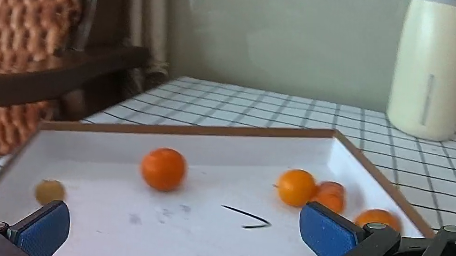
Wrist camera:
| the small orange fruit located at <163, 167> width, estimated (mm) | 40 |
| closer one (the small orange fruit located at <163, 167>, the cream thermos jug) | small orange fruit |
